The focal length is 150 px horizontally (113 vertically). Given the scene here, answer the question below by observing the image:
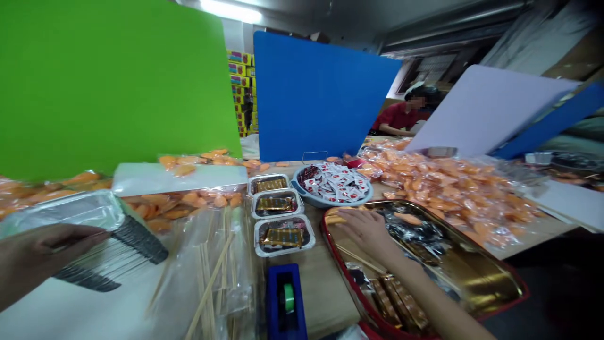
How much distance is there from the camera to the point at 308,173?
0.593 metres

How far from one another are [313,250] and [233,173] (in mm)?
396

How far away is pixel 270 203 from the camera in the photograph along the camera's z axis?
0.410 metres

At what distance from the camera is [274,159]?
2.601 feet

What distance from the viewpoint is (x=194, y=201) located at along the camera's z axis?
0.465m

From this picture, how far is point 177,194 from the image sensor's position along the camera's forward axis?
0.470 meters

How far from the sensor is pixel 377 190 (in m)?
0.687

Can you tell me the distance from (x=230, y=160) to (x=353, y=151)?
705 millimetres

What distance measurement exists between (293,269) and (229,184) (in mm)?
351

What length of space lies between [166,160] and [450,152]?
1235 mm

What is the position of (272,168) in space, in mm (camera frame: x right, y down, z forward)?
(-115, -10, 753)

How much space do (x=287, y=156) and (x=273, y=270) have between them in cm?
63.0

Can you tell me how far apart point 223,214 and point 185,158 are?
307mm

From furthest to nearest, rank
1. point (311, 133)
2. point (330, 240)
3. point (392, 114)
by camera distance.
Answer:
point (392, 114) → point (311, 133) → point (330, 240)

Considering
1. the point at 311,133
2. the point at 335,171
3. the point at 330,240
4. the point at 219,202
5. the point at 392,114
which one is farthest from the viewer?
the point at 392,114

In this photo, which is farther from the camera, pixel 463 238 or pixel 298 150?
pixel 298 150

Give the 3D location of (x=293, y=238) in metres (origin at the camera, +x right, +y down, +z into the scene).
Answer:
(-0.004, 0.207, 0.335)

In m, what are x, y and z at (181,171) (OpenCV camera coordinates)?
(-0.360, 0.007, 0.466)

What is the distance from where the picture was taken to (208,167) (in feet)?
1.682

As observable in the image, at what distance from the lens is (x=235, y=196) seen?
51.0 cm

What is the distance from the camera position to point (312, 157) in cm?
86.1

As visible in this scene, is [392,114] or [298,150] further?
[392,114]
